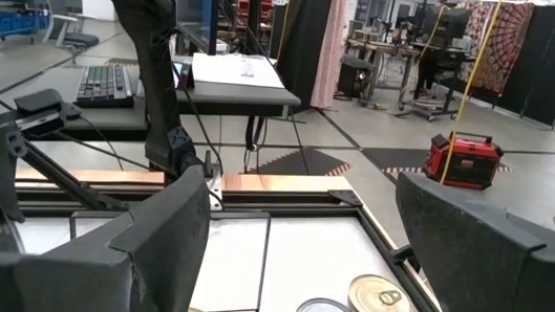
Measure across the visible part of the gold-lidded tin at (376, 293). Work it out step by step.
Physical span: about 8.3 cm
Endpoints: (348, 293), (405, 293)
Span in pixels = 405 - 348 = 57 px
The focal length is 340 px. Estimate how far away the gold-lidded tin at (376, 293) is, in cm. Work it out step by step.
Depth = focal length * physical span / span in pixels = 340 * 8.3 / 57 = 49.5 cm
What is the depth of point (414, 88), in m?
5.173
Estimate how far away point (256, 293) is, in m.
0.498
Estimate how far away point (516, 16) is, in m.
5.119
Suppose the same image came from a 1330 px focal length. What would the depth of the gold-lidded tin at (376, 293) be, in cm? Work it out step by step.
Depth = focal length * physical span / span in pixels = 1330 * 8.3 / 57 = 193.7 cm
